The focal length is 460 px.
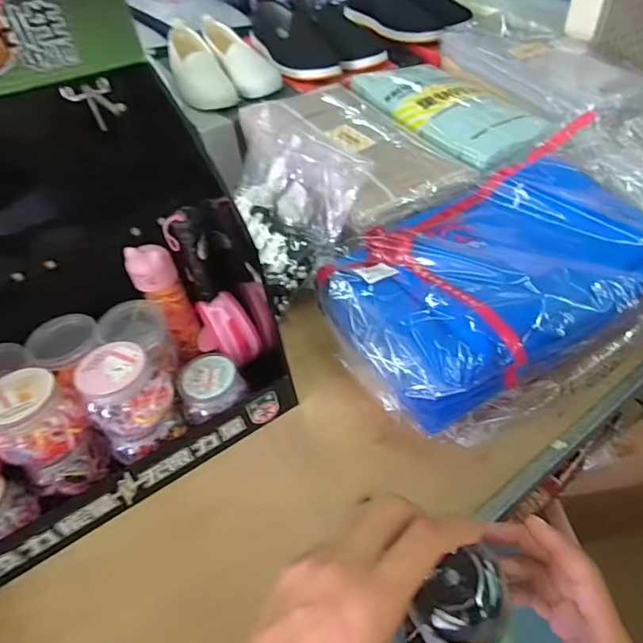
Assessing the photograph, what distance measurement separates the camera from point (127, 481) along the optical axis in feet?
1.393

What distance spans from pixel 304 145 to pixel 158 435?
0.378 m

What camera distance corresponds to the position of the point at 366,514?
242 millimetres

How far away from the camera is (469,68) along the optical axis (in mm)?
787

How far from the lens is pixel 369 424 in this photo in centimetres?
47.3

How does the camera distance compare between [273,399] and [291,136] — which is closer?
[273,399]

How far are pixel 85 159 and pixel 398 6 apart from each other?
69.8cm

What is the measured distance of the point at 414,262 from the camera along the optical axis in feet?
1.469

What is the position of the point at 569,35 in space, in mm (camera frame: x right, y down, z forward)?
(463, -532, 788)

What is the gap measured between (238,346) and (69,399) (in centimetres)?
14.5

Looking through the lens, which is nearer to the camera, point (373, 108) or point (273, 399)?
point (273, 399)

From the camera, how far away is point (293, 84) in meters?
0.786

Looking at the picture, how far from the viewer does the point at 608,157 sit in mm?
488

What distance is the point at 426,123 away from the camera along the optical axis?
65.9cm

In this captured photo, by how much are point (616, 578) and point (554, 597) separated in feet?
2.187

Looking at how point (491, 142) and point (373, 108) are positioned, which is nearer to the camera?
point (491, 142)

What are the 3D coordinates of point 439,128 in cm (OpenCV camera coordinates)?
(17.4, -28.0, 64.3)

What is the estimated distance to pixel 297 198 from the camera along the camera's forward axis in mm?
590

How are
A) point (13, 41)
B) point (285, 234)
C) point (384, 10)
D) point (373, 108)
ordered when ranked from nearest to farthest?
point (13, 41) < point (285, 234) < point (373, 108) < point (384, 10)

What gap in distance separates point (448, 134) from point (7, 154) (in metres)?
0.664

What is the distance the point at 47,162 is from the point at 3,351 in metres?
0.462

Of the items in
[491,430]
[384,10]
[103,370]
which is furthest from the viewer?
[384,10]

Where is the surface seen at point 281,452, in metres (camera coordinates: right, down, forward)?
(-0.035, 0.127, 0.471)
